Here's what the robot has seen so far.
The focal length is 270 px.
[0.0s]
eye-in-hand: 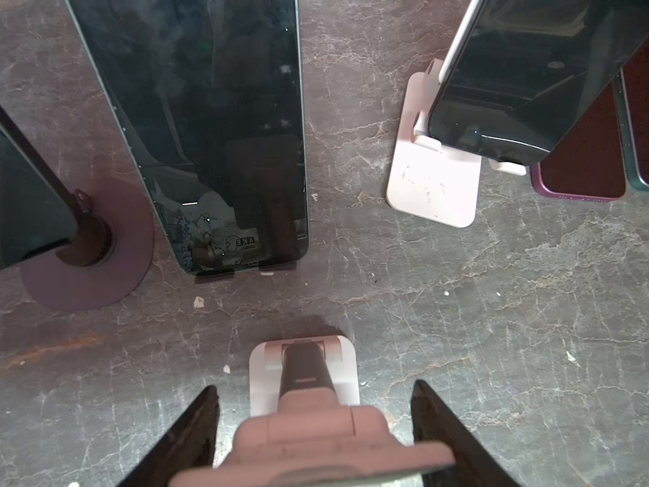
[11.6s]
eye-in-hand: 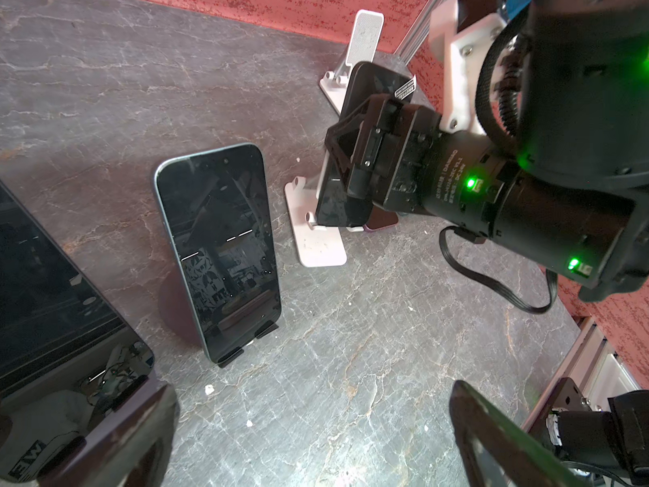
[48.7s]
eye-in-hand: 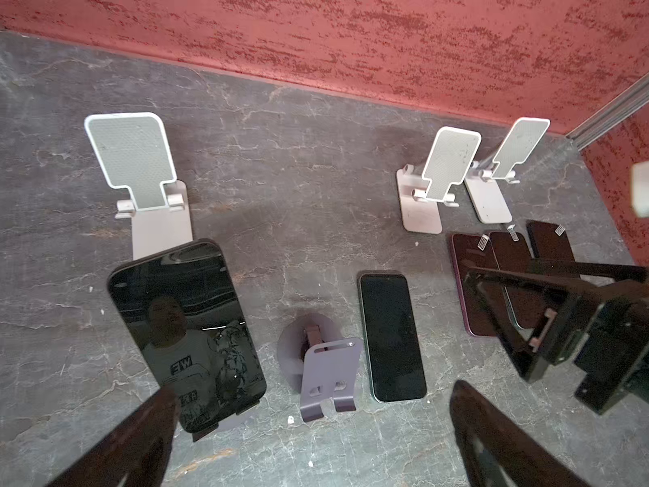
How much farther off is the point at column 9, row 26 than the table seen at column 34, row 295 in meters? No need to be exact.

0.14

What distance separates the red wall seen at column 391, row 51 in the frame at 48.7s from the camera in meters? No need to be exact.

0.48

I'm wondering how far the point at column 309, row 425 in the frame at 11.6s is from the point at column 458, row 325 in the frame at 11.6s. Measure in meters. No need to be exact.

0.26

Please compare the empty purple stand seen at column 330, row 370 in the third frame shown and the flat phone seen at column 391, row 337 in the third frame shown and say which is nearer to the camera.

empty purple stand

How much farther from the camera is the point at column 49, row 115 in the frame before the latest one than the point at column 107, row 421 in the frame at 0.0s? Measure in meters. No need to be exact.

0.10

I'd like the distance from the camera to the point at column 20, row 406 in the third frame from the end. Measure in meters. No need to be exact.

0.15

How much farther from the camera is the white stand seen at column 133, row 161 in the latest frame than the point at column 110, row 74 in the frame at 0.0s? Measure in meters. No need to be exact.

0.18

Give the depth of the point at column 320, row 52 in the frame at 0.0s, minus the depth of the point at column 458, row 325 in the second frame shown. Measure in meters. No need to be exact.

-0.18

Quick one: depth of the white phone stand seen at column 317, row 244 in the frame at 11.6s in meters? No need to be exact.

0.33

